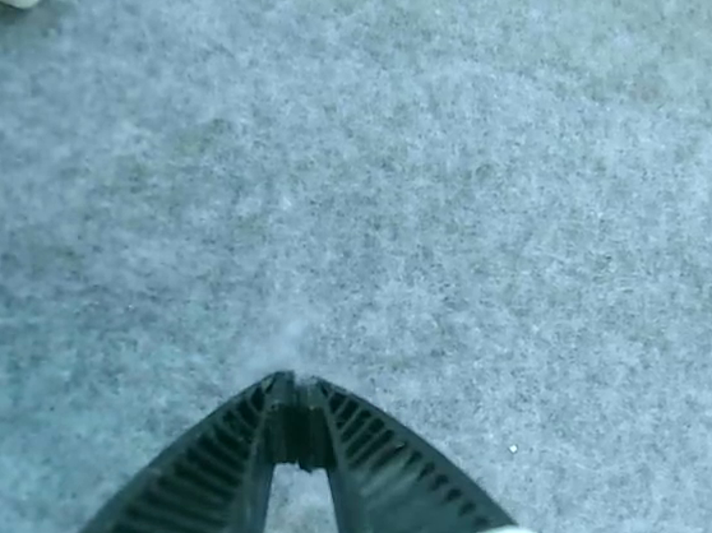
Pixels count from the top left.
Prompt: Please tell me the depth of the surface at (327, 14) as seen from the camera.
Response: Close to 169 mm.

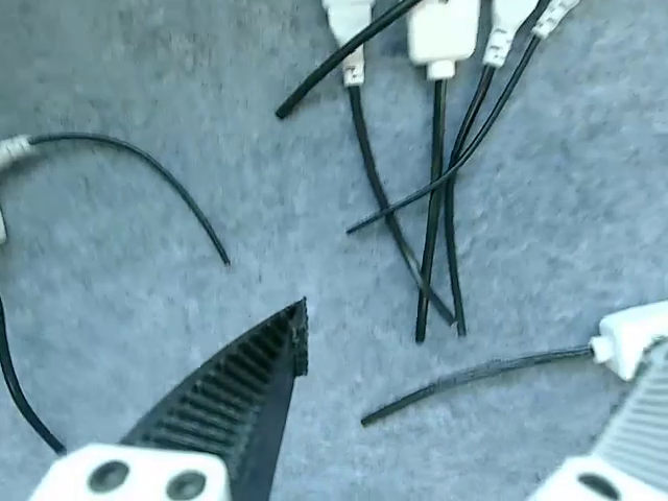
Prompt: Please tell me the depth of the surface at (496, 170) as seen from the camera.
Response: Close to 231 mm.

